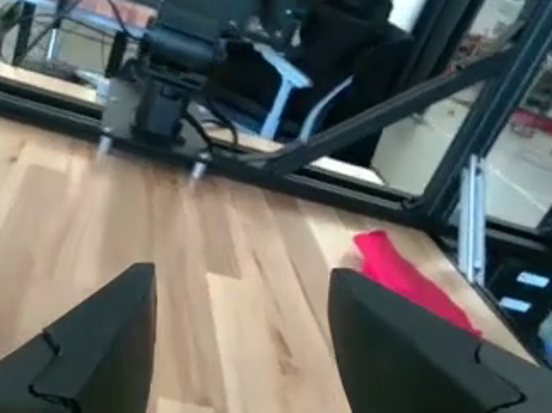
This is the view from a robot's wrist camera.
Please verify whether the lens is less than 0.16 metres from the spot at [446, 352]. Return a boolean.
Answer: True
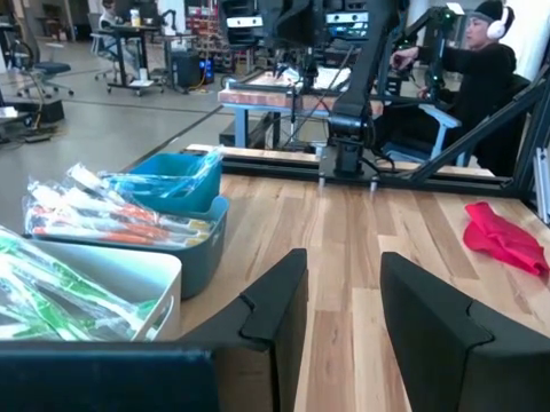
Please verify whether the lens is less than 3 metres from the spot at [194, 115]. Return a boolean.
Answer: False
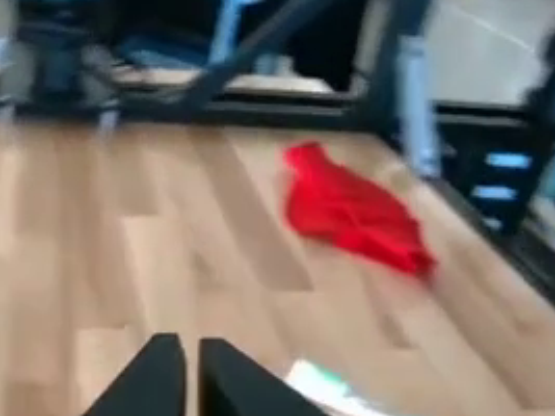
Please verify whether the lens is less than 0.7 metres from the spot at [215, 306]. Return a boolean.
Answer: True
